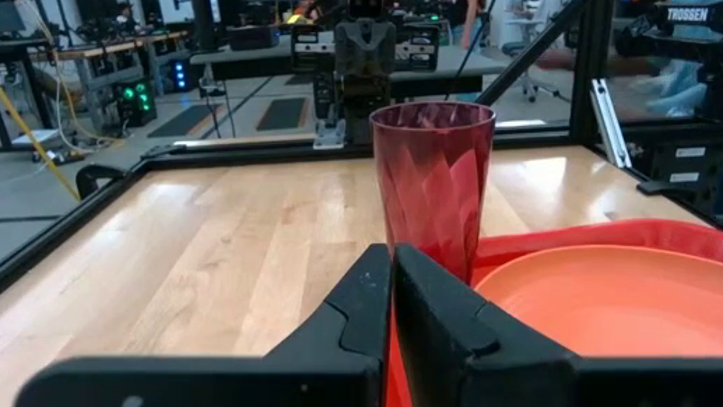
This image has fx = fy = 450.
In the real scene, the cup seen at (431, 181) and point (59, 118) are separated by 207.4 inches, point to point.
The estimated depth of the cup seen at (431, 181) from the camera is 11.8 inches.
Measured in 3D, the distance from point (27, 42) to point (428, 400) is 211.7 inches.
